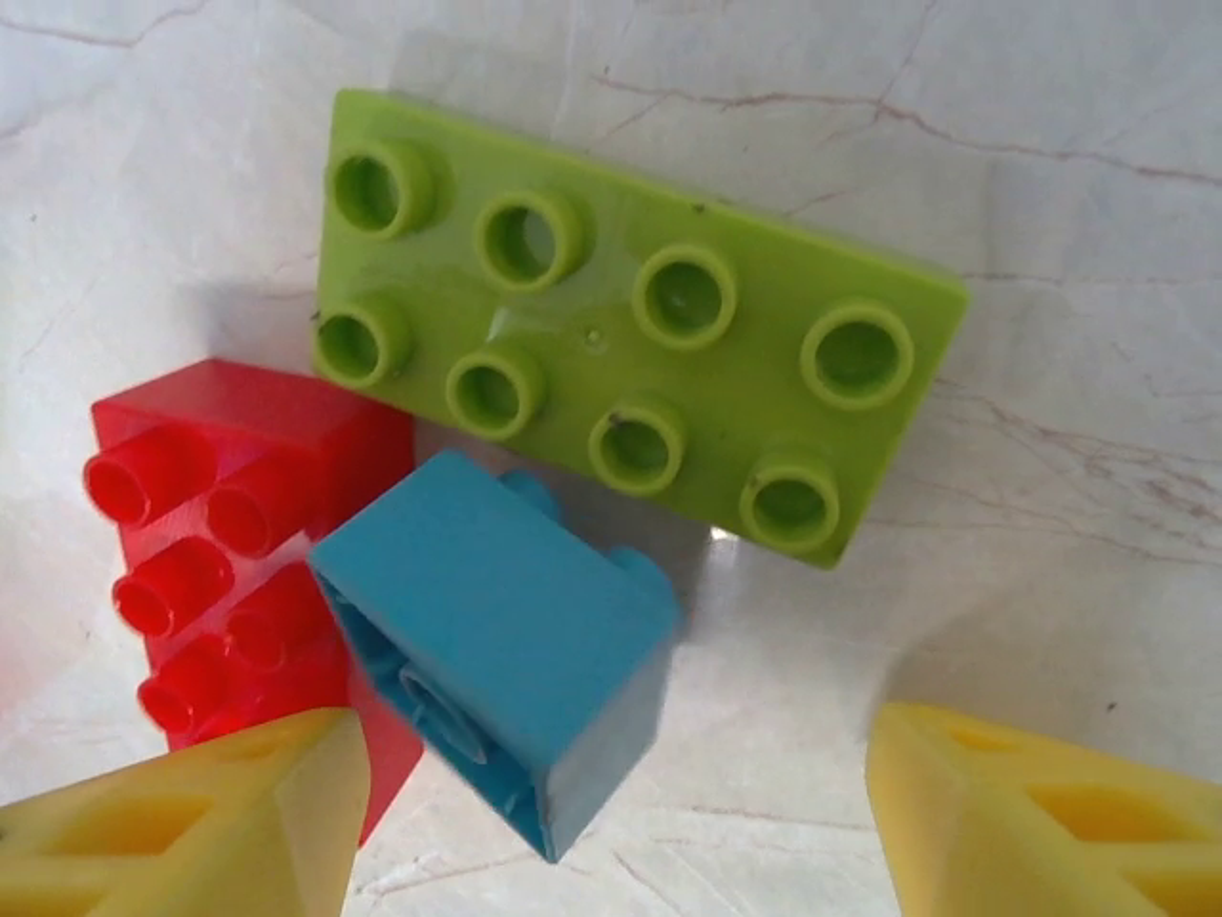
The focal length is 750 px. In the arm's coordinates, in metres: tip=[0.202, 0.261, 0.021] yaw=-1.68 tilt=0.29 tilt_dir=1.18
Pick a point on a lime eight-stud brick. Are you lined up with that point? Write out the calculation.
Lime eight-stud brick: pixel (722, 362)
Where the gripper would land: (614, 744)
Gap right in the picture ≈ 0.011 m
Gap up in the picture ≈ 0.048 m
Picture right, in the arm's axes = (cos(yaw), sin(yaw)) = (cos(-1.68), sin(-1.68)) = (-0.109, -0.994)
Picture up, in the arm's axes = (-sin(yaw), cos(yaw)) = (0.994, -0.109)
Move = gap right · picture right + gap up · picture up = 0.011 · (-0.109, -0.994) + 0.048 · (0.994, -0.109) = (0.047, -0.016) m
Target = tip + move = (0.202, 0.261) + (0.047, -0.016) = (0.249, 0.245) m
Distance to move = √(0.047² + (-0.016)²) = 0.050 m
Lined up (within 0.02 m)? 0.050 ≥ 0.02, so no
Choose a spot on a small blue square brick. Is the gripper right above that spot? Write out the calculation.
Small blue square brick: pixel (520, 644)
Where the gripper would land: (614, 744)
Gap right in the picture ≈ -0.005 m
Gap up in the picture ≈ 0.024 m
Picture right, in the arm's axes = (cos(yaw), sin(yaw)) = (cos(-1.68), sin(-1.68)) = (-0.109, -0.994)
Picture up, in the arm's axes = (-sin(yaw), cos(yaw)) = (0.994, -0.109)
Move = gap right · picture right + gap up · picture up = -0.005 · (-0.109, -0.994) + 0.024 · (0.994, -0.109) = (0.024, 0.002) m
Target = tip + move = (0.202, 0.261) + (0.024, 0.002) = (0.226, 0.263) m
Distance to move = √(0.024² + 0.002²) = 0.024 m
Lined up (within 0.02 m)? 0.024 ≥ 0.02, so no
